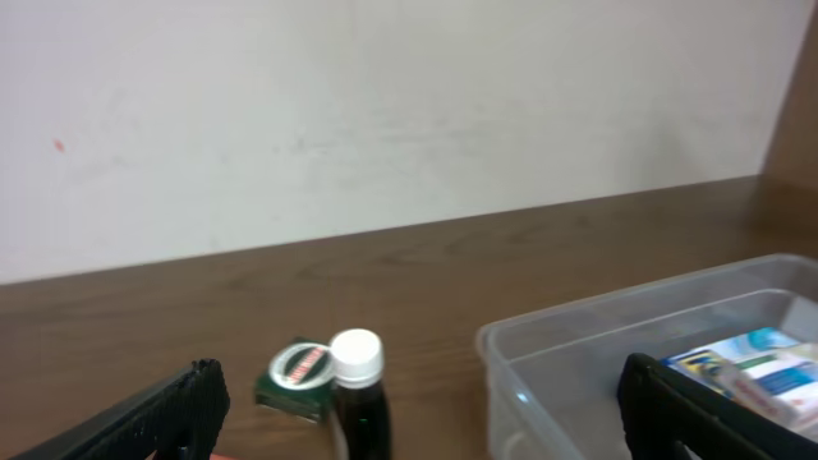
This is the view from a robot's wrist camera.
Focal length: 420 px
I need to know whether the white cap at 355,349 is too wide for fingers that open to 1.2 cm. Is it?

Yes

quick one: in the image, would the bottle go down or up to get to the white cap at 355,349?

Up

